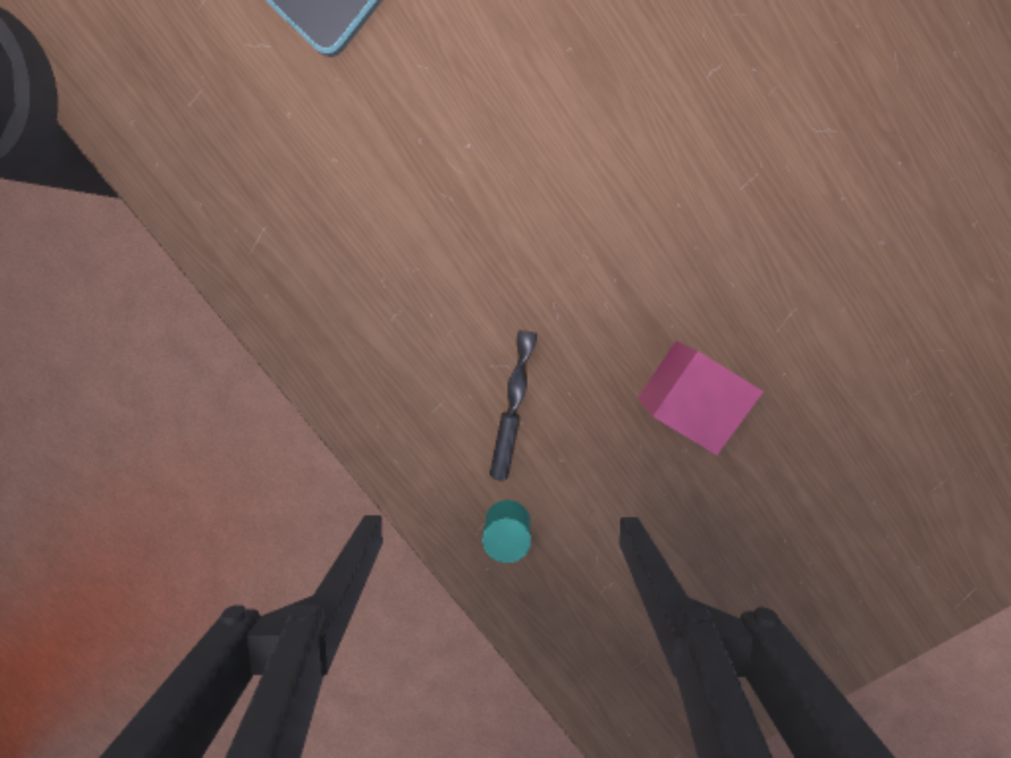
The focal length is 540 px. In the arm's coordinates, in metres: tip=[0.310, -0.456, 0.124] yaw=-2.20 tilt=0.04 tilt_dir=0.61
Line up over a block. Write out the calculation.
Block: at (698, 397)
Going straight down, the gripper lands at: (512, 409)
Gap right in the picture ≈ 0.095 m
Gap up in the picture ≈ 0.016 m
Picture right, in the arm's axes = (cos(yaw), sin(yaw)) = (cos(-2.20), sin(-2.20)) = (-0.589, -0.808)
Picture up, in the arm's axes = (-sin(yaw), cos(yaw)) = (0.808, -0.589)
Move = gap right × picture right + gap up × picture up = 0.095 × (-0.589, -0.808) + 0.016 × (0.808, -0.589) = (-0.043, -0.086) m
New position = tip + move = (0.310, -0.456) + (-0.043, -0.086) = (0.267, -0.542) m
Distance to move = √((-0.043)² + (-0.086)²) = 0.096 m
Lined up already (within 0.02 m)? 0.096 ≥ 0.02, so no
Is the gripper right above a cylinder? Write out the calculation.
Cylinder: at (506, 531)
Going straight down, the gripper lands at: (512, 409)
Gap right in the picture ≈ -0.002 m
Gap up in the picture ≈ -0.067 m
Picture right, in the arm's axes = (cos(yaw), sin(yaw)) = (cos(-2.20), sin(-2.20)) = (-0.589, -0.808)
Picture up, in the arm's axes = (-sin(yaw), cos(yaw)) = (0.808, -0.589)
Move = gap right × picture right + gap up × picture up = -0.002 × (-0.589, -0.808) + (-0.067) × (0.808, -0.589) = (-0.053, 0.041) m
New position = tip + move = (0.310, -0.456) + (-0.053, 0.041) = (0.257, -0.415) m
Distance to move = √((-0.053)² + 0.041²) = 0.067 m
Lined up (within 0.02 m)? 0.067 ≥ 0.02, so no
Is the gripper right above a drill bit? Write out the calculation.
Drill bit: at (514, 401)
Going straight down, the gripper lands at: (512, 409)
Gap right in the picture ≈ 0.001 m
Gap up in the picture ≈ 0.005 m
Picture right, in the arm's axes = (cos(yaw), sin(yaw)) = (cos(-2.20), sin(-2.20)) = (-0.589, -0.808)
Picture up, in the arm's axes = (-sin(yaw), cos(yaw)) = (0.808, -0.589)
Move = gap right × picture right + gap up × picture up = 0.001 × (-0.589, -0.808) + 0.005 × (0.808, -0.589) = (0.003, -0.004) m
New position = tip + move = (0.310, -0.456) + (0.003, -0.004) = (0.313, -0.460) m
Distance to move = √(0.003² + (-0.004)²) = 0.005 m
Lined up (within 0.02 m)? 0.005 < 0.02, so yes
